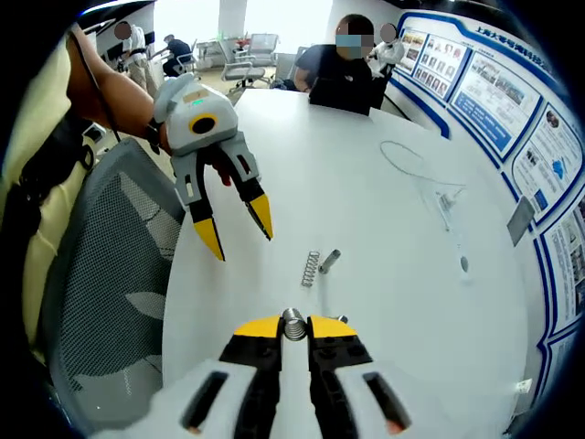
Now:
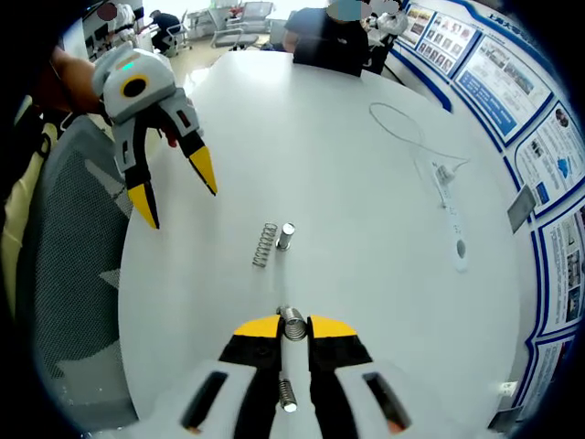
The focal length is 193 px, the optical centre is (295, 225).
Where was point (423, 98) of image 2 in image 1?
[425, 130]
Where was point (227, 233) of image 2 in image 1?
[277, 260]
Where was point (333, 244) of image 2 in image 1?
[362, 267]
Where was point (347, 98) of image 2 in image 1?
[361, 138]
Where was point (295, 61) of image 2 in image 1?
[311, 102]
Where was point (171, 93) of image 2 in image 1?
[232, 136]
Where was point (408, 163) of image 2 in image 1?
[415, 195]
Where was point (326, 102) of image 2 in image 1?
[344, 144]
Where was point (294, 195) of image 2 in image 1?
[329, 227]
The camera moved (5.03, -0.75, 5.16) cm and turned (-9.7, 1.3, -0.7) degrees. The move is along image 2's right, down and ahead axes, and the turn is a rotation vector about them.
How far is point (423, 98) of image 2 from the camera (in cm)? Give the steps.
In image 1: (425, 130)
Lens distortion: too large to triangulate
Estimated depth ≈ 56.3 cm
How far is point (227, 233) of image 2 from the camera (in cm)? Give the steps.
In image 1: (277, 260)
Lens distortion: small
Without the rotation = (277, 260) rotated by (9.7, -1.3, 0.7) degrees = (273, 227)
Shift in x = 273 − 227 = 46 px
Pixels from centre = 273 − 295 = -22 px
Depth = (focal length × move right − pixels from centre × move ahead) / shift = (193 × 5.03 − (-22) × 5.16) / 46 = (970.79 − (-113.52)) / 46 = 1084.31 / 46 = 23.6 cm
